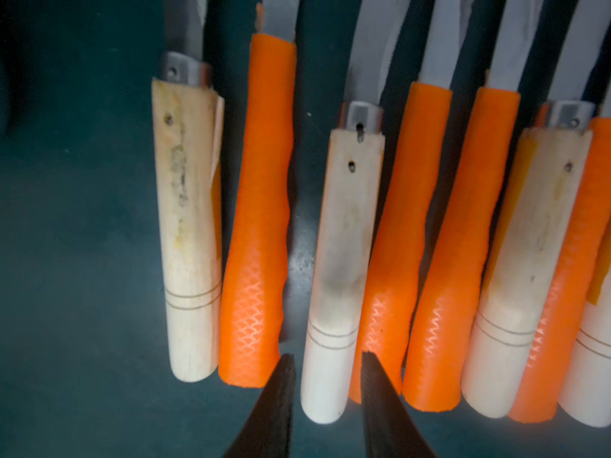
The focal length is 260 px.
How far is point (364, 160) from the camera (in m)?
0.091
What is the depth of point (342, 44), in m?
0.095
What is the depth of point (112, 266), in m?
0.133
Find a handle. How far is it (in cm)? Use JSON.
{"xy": [256, 274], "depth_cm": 11.1}
